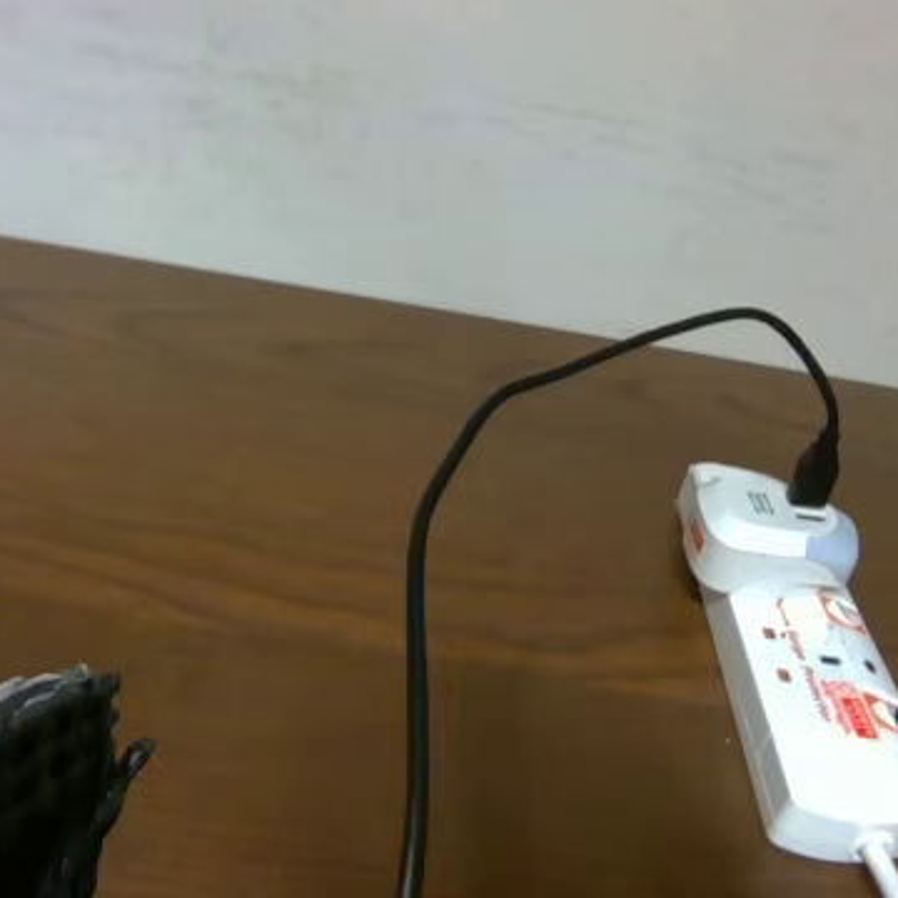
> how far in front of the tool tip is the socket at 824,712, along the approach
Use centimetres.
15.6
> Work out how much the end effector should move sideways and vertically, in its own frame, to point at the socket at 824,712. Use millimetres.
right 118, down 140
